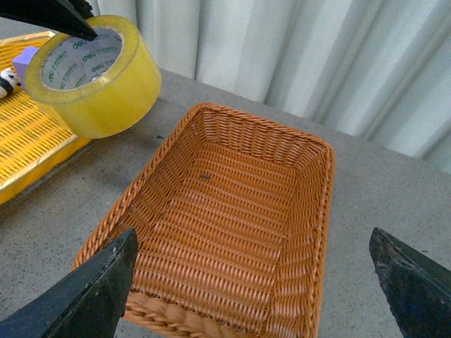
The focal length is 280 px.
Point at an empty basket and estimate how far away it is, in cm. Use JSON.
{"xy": [232, 204], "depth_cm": 40.7}
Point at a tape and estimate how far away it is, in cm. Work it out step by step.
Location: (113, 92)
Edge pixels: (38, 106), (149, 53)
Size in the image = √((149 - 38)² + (106 - 53)²) = 123 px
True size ≈ 10.4 cm
Depth = focal length · true size / size in the image = 280 · 10.4 / 123 = 23.7 cm
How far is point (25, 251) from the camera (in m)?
0.327
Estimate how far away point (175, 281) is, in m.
0.317
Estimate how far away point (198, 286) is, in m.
0.317
